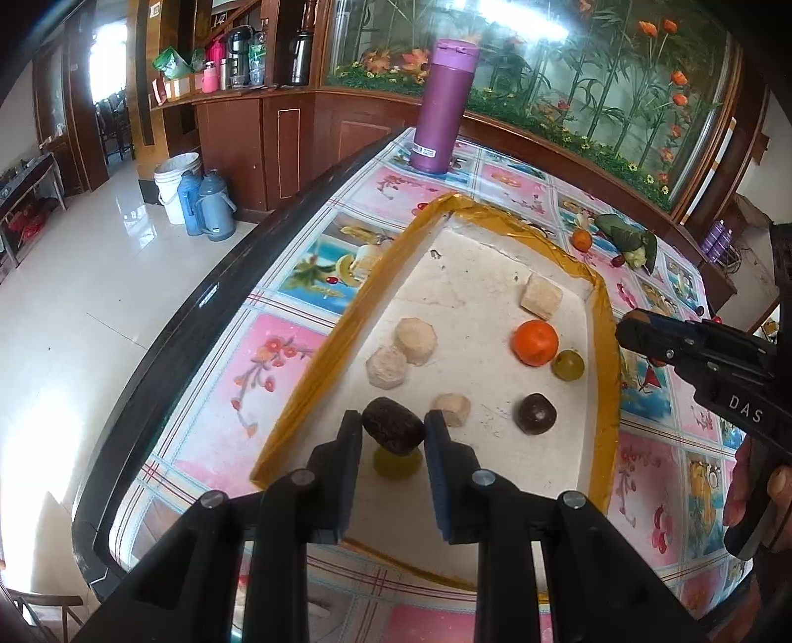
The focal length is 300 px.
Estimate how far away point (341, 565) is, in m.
0.12
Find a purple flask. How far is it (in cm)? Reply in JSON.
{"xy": [435, 153], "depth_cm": 37.8}
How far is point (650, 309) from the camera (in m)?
0.32
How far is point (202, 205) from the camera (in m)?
1.15
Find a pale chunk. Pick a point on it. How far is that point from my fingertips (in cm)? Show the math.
Where the fingertips would meet: pixel (390, 420), depth: about 13.1 cm
Pale chunk: pixel (414, 338), depth: about 19.7 cm
Forward = object depth - fingertip depth = 19.7 - 13.1 = 6.6 cm
Right of the fingertips: about 1.5 cm
Down from the fingertips: about -3.7 cm
Distance = sqrt(forward^2 + right^2 + down^2) = sqrt(6.6^2 + 1.5^2 + (-3.7)^2) = 7.7 cm
